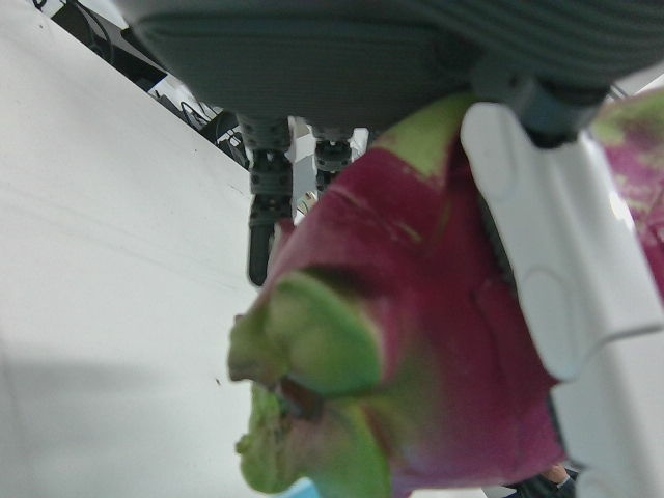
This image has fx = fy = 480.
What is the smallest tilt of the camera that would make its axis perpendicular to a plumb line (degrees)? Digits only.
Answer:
10
